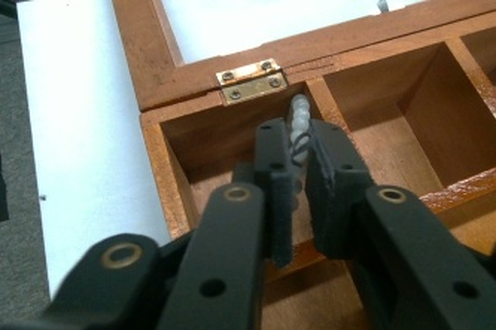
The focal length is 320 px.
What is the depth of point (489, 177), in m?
0.113
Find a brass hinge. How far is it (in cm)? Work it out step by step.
Location: (255, 79)
Opposite edges: (222, 89), (280, 72)
Apparent size = √((280 − 222)² + (89 − 72)²) = 60 px
Actual size ≈ 2.4 cm
Distance = focal length × actual size / apparent size = 320 × 2.4 / 60 = 12.8 cm
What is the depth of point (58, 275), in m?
0.141
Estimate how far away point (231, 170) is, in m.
0.160
